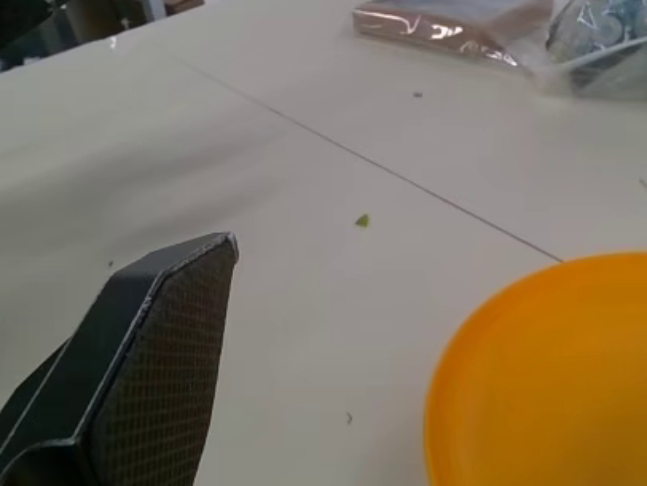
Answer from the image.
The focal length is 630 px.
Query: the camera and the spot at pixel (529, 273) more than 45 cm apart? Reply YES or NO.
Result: NO.
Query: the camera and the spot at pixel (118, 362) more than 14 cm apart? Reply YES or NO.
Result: NO.
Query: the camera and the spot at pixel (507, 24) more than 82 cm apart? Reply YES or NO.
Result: NO.
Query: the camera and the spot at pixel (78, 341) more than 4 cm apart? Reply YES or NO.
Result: YES.
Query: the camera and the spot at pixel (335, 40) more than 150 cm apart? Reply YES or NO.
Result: NO.
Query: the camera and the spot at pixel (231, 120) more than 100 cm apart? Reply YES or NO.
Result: NO.
